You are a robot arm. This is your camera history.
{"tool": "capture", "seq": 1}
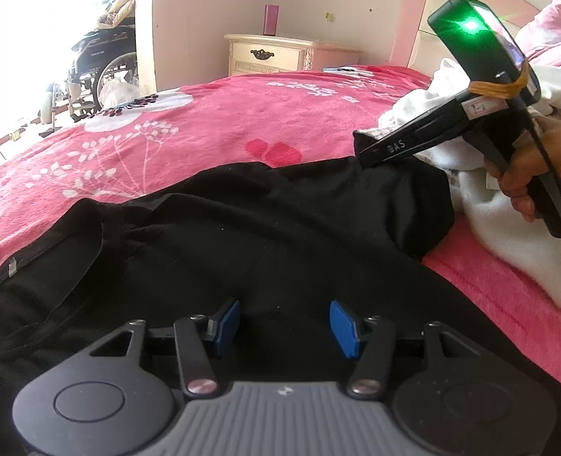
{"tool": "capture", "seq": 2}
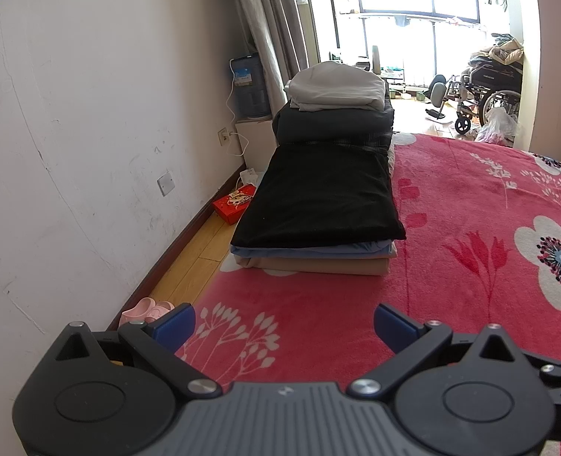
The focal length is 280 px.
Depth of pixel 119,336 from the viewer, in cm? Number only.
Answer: 8.0
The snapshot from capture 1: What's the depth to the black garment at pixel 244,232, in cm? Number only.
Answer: 19.9
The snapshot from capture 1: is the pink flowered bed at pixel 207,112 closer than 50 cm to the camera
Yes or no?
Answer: Yes.
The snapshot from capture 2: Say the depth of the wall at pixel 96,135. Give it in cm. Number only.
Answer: 85.9
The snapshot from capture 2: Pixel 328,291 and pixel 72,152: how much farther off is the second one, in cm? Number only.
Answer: 37.2
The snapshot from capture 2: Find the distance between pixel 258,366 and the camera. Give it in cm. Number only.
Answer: 31.4
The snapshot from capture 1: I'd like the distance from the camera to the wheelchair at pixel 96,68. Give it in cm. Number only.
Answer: 124.1
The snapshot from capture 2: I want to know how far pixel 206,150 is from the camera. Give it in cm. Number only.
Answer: 150.7
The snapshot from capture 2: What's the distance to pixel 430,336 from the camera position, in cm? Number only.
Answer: 7.8
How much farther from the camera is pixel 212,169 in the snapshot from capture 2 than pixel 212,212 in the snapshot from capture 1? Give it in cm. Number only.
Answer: 135.7
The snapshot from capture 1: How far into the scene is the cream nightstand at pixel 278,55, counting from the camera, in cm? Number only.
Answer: 99.6
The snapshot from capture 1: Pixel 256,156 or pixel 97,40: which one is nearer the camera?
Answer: pixel 256,156
